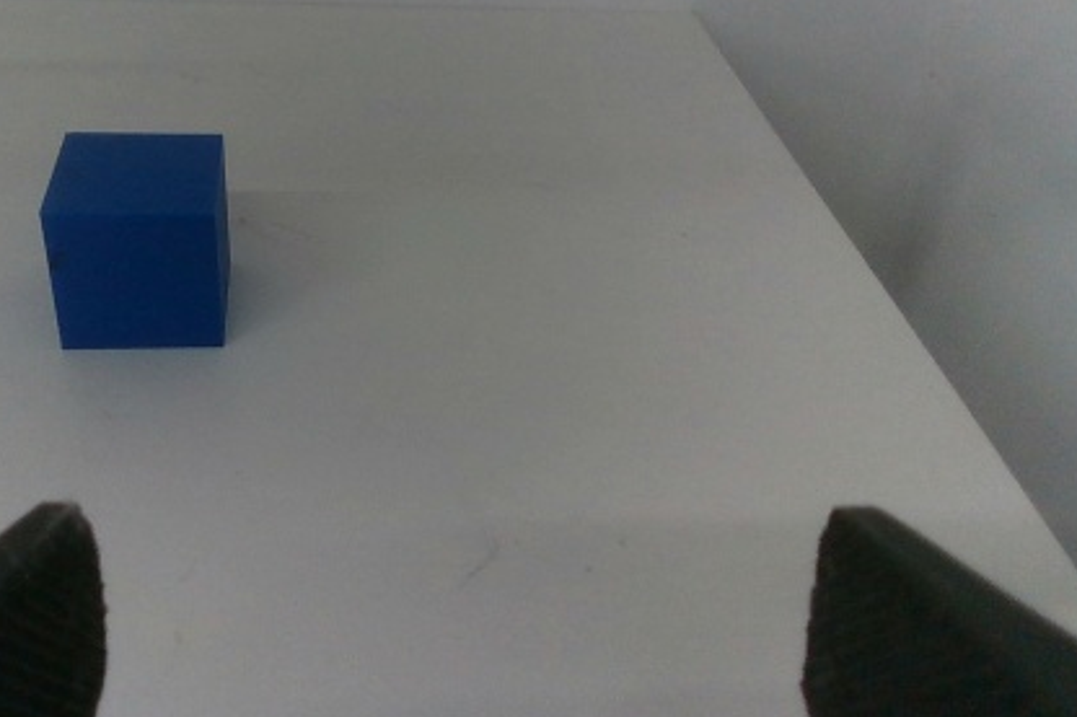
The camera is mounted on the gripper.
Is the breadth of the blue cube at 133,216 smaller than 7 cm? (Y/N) Y.
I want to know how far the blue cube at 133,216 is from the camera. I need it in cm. 35.2 cm.
